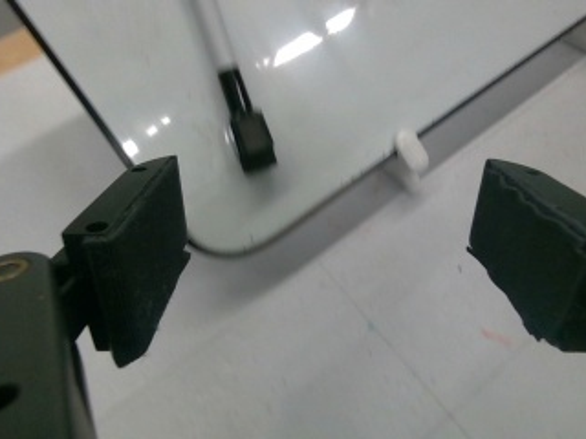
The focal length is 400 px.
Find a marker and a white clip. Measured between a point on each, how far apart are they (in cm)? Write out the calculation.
Marker: at (253, 138), depth ≈ 16.9 cm
White clip: at (412, 163), depth ≈ 20.1 cm
Gap in the image plane ≈ 7.7 cm
Depth gap = 20.1 - 16.9 = 3.2 cm
Straight-line distance = √(gap in the image plane² + depth gap²) = √(7.7² + 3.2²) = 8.3 cm
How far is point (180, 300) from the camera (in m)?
0.208
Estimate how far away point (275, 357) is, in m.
0.188
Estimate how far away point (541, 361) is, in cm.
17.6
